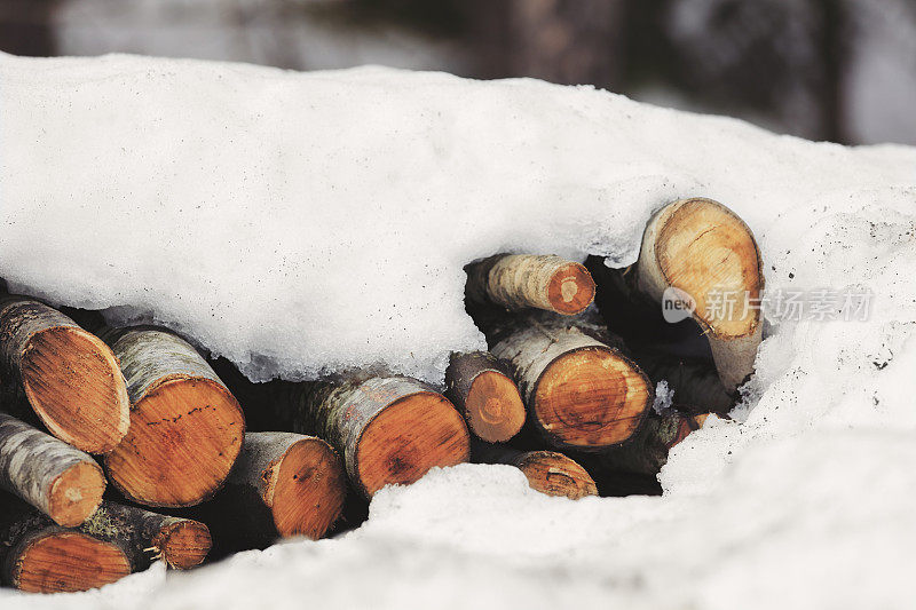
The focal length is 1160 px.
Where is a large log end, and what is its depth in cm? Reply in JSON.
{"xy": [179, 443], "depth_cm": 110.9}
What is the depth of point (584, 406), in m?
1.224
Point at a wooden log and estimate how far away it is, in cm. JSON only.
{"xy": [378, 426], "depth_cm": 115.2}
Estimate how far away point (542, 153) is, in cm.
135.8
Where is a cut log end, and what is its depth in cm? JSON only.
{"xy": [712, 264], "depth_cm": 124.4}
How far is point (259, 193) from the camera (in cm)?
123.8
